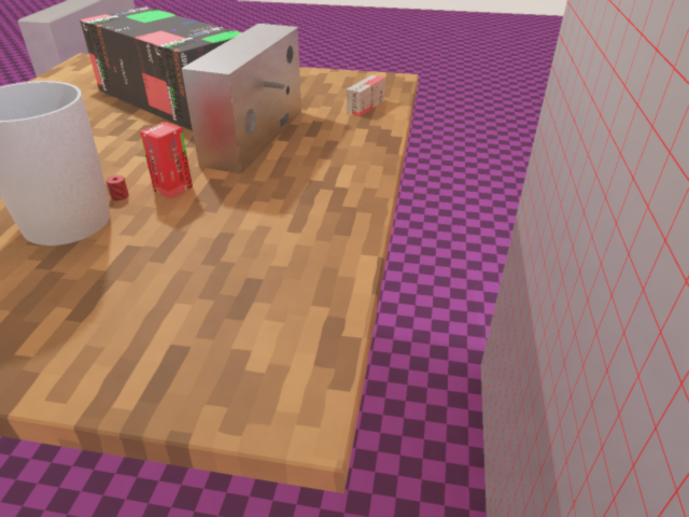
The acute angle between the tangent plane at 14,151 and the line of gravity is 1°.
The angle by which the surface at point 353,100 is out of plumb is 0°.
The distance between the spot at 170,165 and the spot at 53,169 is 0.136 meters.
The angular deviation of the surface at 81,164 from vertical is 2°.
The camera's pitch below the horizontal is 37°.
